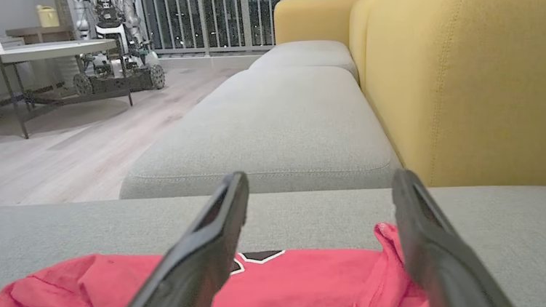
<question>Which would the camera see as farther away: the low table at (38,56) or the jersey at (285,304)?</question>
<answer>The low table</answer>
<question>What's the z-distance of pixel (43,80) from the camera?</question>
<answer>About 329.1 centimetres</answer>
<question>What depth would a depth sensor at the camera report for pixel (103,83)?</question>
<answer>About 300.4 centimetres</answer>
<question>Find the distance between pixel (368,257) and the camera.</question>
<answer>About 31.2 centimetres</answer>
<question>Please report the distance between the lens and pixel (198,266).</question>
<answer>About 7.9 centimetres</answer>
<question>Can you estimate how far the jersey at (285,304) is from the low table at (38,56)?</question>
<answer>About 229.3 centimetres</answer>
<question>How much further from the lens than pixel (532,106) is pixel (412,71)?</question>
<answer>About 12.3 centimetres</answer>
<question>Quick sanity check: pixel (35,12) more than 200 centimetres out from the camera? (Y/N)</question>
<answer>Y</answer>
